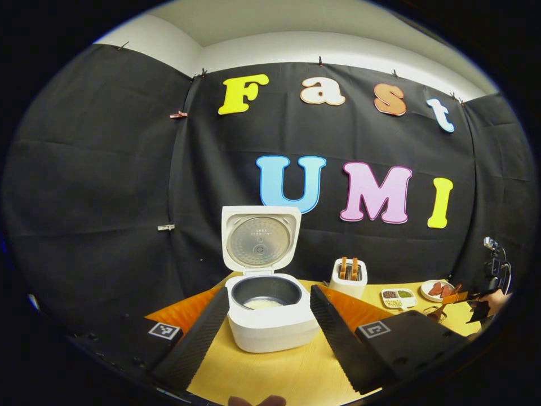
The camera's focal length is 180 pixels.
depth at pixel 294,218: 54 cm
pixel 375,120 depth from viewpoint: 70 cm
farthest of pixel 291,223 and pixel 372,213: Pixel 372,213
